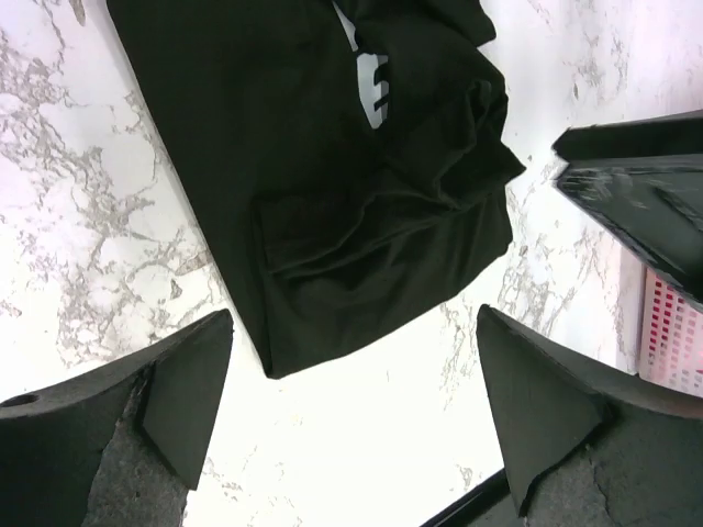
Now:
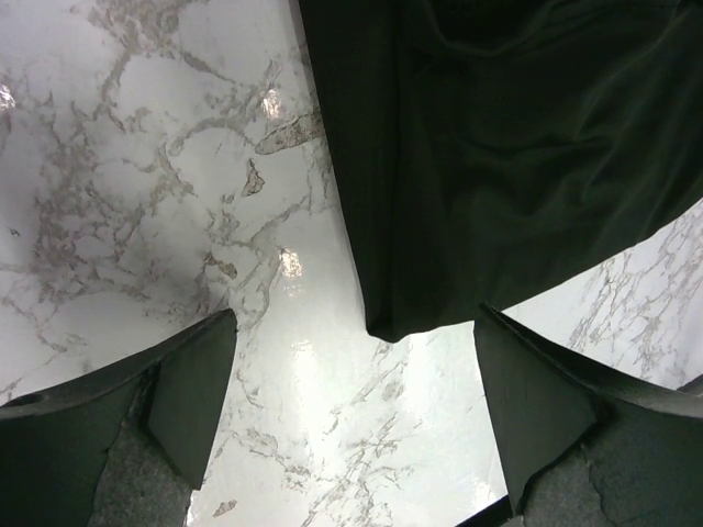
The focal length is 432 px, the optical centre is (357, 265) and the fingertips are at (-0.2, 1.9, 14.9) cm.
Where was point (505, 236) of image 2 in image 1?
[341, 305]
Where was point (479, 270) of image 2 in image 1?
[326, 328]
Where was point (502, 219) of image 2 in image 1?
[336, 294]
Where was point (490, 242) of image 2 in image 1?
[331, 309]
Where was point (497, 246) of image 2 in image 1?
[336, 311]
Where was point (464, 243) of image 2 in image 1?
[311, 311]
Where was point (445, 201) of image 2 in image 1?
[294, 287]
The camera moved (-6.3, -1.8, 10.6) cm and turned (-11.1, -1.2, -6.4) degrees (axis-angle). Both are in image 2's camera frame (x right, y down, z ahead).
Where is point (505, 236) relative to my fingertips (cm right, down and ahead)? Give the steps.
Same point in image 1: (341, 305)
Lens distortion: small
Corrected for the turn = (341, 305) rotated by (11.1, 1.2, 6.4) degrees = (350, 220)
Shift in x = 350 - 505 = -155 px
Pixels from centre = 350 - 357 = -7 px
Depth = (focal length × move right - pixels from centre × move ahead) / shift = (432 × (-6.3) - (-7) × 10.6) / (-155) = (-2721.6 - (-74.2)) / (-155) = -2647.4 / (-155) = 17.1 cm
Right of the camera = (x - centre x) × depth / focal length = (505 - 357) × 17.1 / 432 = 5.9 cm
Down from the camera = (y - centre y) × depth / focal length = (236 - 265) × 17.1 / 432 = -1.1 cm
From the fingertips = (right, down, depth) - fingertips = (5.9, -1.1, 17.1) - (-0.2, 1.9, 14.9) = (6.1, -3.0, 2.2) cm
Would closing now pinch that exact spot? no
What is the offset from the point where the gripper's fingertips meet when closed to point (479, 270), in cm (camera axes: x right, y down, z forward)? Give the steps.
Same point in image 1: (326, 328)
Lens distortion: small
Corrected for the turn = (326, 328) rotated by (11.1, 1.2, 6.4) degrees = (333, 241)
Shift in x = 333 - 479 = -146 px
Pixels from centre = 333 - 357 = -24 px
Depth = (focal length × move right - pixels from centre × move ahead) / shift = (432 × (-6.3) - (-24) × 10.6) / (-146) = (-2721.6 - (-254.4)) / (-146) = -2467.2 / (-146) = 16.9 cm
Right of the camera = (x - centre x) × depth / focal length = (479 - 357) × 16.9 / 432 = 4.8 cm
Down from the camera = (y - centre y) × depth / focal length = (270 - 265) × 16.9 / 432 = 0.2 cm
From the fingertips = (right, down, depth) - fingertips = (4.8, 0.2, 16.9) - (-0.2, 1.9, 14.9) = (5.0, -1.7, 2.0) cm
Would closing now pinch that exact spot? no
